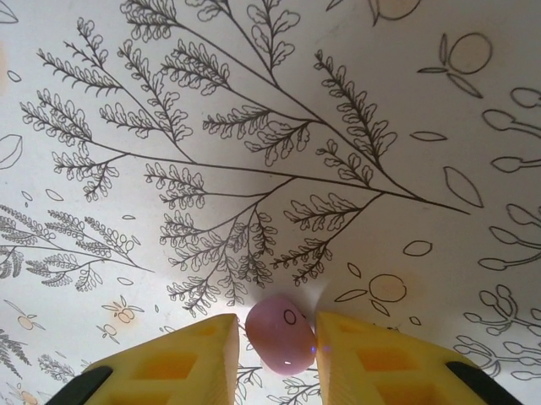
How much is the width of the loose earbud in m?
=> 0.017
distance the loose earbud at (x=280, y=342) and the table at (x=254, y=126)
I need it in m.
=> 0.058
